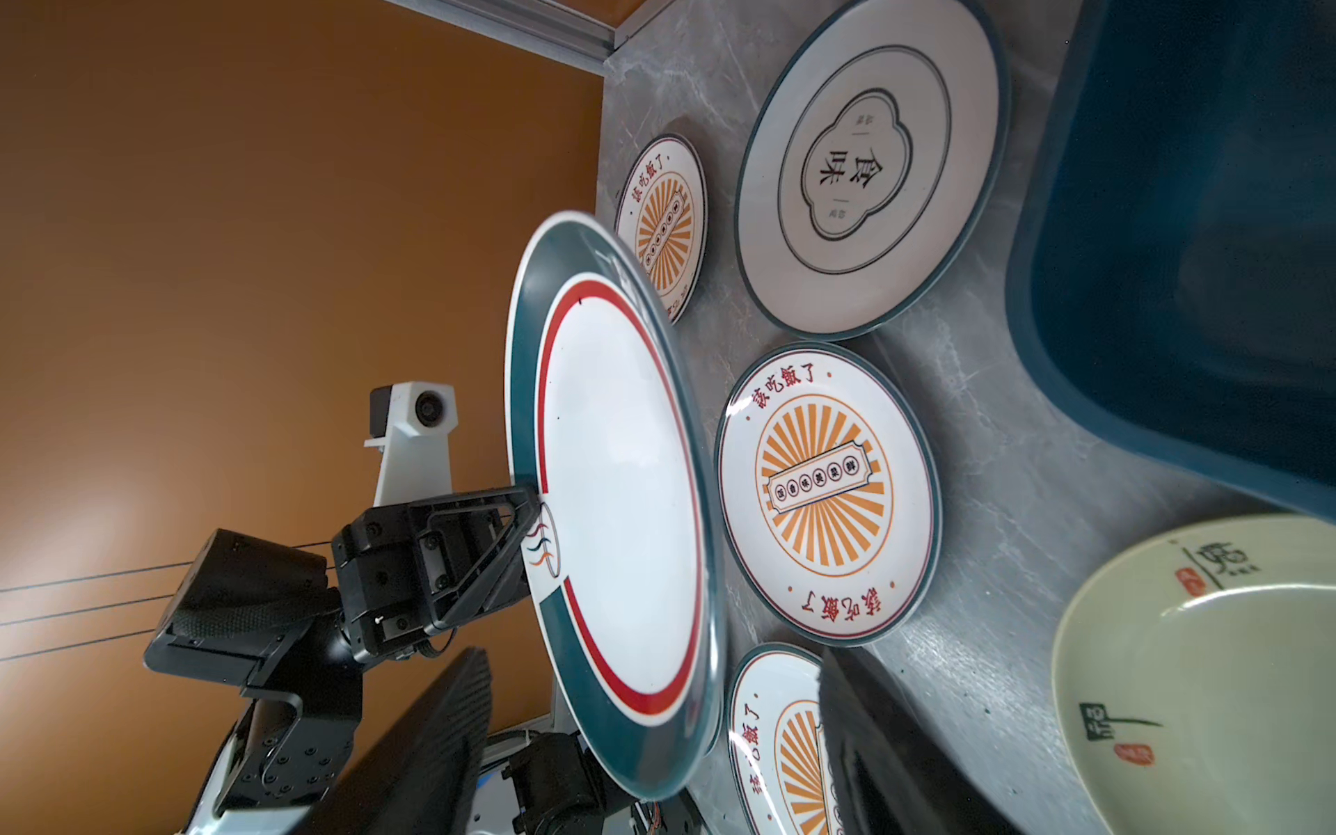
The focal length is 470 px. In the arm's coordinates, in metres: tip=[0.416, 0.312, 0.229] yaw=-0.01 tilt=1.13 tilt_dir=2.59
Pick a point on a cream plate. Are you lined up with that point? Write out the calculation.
Cream plate: pixel (828, 476)
Where the gripper would land if lowered vertically: (1084, 533)
Offset right in the picture ≈ -0.130 m
Offset up in the picture ≈ 0.009 m
Picture right, in the arm's axes = (cos(yaw), sin(yaw)) = (cos(-0.01), sin(-0.01)) = (1.000, -0.010)
Picture up, in the arm's axes = (-sin(yaw), cos(yaw)) = (0.010, 1.000)
Move = offset right × picture right + offset up × picture up = -0.130 × (1.000, -0.010) + 0.009 × (0.010, 1.000) = (-0.130, 0.010) m
New position = tip + move = (0.416, 0.312) + (-0.130, 0.010) = (0.286, 0.322) m
Length of the move = √((-0.130)² + 0.010²) = 0.130 m
Lined up (within 0.02 m)? 0.130 ≥ 0.02, so no
